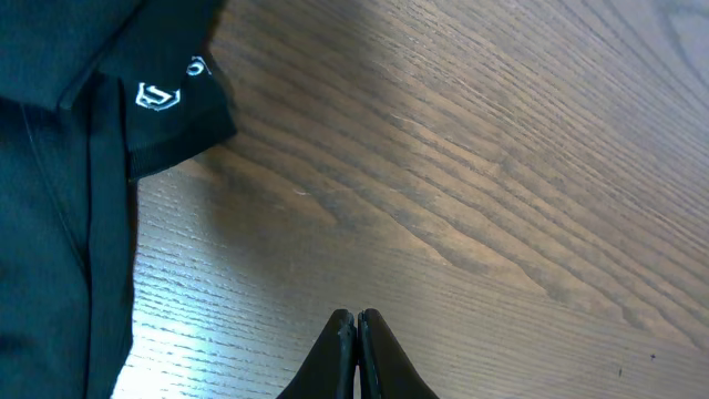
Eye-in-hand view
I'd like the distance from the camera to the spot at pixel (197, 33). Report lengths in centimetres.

15 centimetres.

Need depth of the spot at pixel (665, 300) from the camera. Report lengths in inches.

12 inches.

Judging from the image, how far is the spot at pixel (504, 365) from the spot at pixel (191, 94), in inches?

10 inches.

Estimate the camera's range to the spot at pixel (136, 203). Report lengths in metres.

0.16 metres.

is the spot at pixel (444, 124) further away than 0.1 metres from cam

Yes.

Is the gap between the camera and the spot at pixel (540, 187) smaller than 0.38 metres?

Yes.

